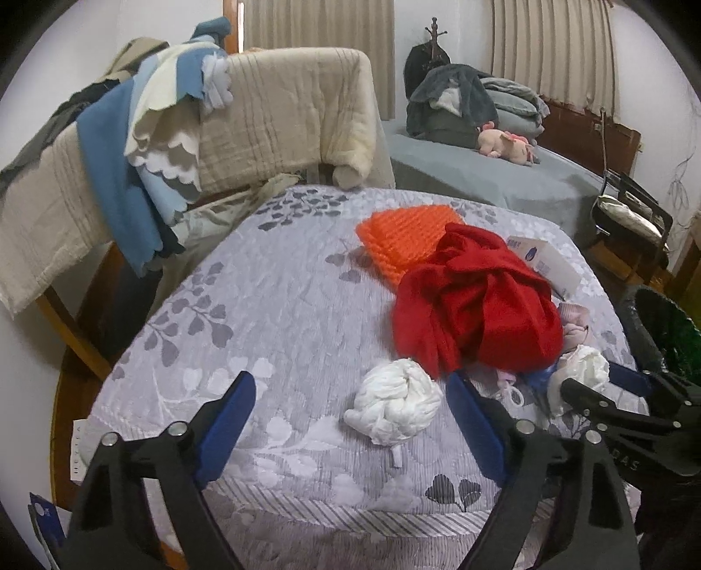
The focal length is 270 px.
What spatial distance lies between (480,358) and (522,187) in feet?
2.613

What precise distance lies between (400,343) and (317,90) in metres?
0.483

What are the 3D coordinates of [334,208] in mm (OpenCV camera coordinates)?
(-25, -146, 416)

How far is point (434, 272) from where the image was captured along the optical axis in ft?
0.653

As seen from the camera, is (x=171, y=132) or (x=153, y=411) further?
(x=171, y=132)

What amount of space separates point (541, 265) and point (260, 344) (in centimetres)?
25.2

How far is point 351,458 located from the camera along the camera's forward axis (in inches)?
5.95

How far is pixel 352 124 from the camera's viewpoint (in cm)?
42.4

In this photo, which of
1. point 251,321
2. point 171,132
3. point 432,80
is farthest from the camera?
point 432,80

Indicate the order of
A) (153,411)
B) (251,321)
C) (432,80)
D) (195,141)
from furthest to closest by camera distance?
(432,80) > (195,141) > (251,321) > (153,411)

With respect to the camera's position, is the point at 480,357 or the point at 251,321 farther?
the point at 251,321

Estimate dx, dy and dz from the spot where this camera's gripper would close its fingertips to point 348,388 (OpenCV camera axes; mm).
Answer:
(-1, 32, 60)

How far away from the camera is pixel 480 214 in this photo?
40.4 centimetres

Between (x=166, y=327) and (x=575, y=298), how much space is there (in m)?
0.479

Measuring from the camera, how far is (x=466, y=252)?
205 mm

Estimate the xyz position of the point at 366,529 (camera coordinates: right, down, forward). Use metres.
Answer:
(0.010, 0.136, 0.115)

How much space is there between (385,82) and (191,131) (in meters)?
2.621

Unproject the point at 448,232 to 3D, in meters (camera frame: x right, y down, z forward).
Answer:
(0.103, -0.069, 0.261)

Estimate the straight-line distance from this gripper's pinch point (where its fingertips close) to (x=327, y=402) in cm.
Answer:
6.7

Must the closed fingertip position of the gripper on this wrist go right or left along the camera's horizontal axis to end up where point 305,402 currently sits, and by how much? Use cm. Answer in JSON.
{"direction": "left", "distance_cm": 3.2}

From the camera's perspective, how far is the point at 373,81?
196.8cm

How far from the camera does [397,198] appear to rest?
0.441 meters

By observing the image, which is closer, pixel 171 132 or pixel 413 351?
pixel 413 351

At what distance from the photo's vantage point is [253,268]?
0.982 feet

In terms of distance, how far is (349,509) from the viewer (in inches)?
4.91

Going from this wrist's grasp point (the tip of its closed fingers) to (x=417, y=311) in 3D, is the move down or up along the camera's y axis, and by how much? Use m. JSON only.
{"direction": "up", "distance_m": 0.025}

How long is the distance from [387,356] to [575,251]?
39.0 cm
